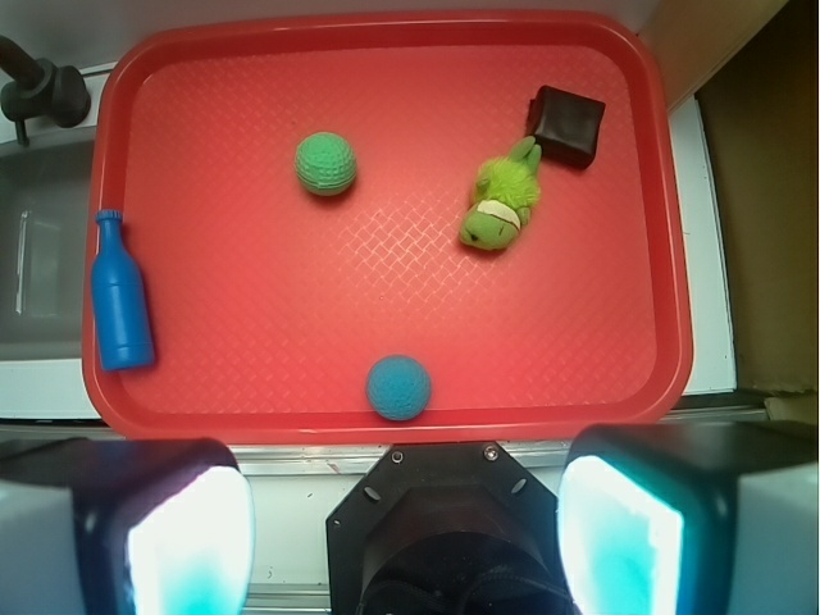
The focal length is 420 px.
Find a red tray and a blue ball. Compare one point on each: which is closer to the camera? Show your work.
Red tray: at (386, 36), depth ≈ 31.4 cm
Blue ball: at (399, 388), depth ≈ 26.1 cm
Comparison: 26.1 < 31.4
Answer: blue ball
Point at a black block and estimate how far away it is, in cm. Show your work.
Location: (566, 124)
Edge pixels: (526, 117), (598, 138)
Size in pixels = sqrt((598 - 526)^2 + (138 - 117)^2) = 75 px
Real size ≈ 5.2 cm
Depth = focal length * real size / size in pixels = 420 * 5.2 / 75 = 29.1 cm
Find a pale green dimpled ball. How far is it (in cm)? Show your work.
Location: (327, 165)
Edge pixels: (326, 132), (326, 196)
Size in pixels = 196 - 132 = 64 px
Real size ≈ 4.3 cm
Depth = focal length * real size / size in pixels = 420 * 4.3 / 64 = 28.2 cm
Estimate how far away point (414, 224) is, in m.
0.305
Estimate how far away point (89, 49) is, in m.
0.319
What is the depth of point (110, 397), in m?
0.286
